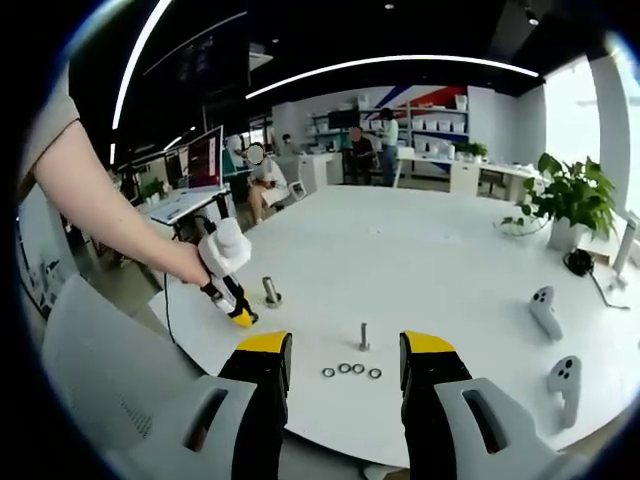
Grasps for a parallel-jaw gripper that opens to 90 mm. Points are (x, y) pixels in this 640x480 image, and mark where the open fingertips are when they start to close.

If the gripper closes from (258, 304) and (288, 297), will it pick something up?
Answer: No

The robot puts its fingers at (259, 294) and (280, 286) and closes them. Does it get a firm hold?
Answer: Yes

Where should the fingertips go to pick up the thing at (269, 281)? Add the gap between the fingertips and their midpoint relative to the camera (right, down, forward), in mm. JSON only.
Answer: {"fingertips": [[256, 295], [285, 288]], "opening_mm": 59, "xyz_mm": [-131, 100, 396]}

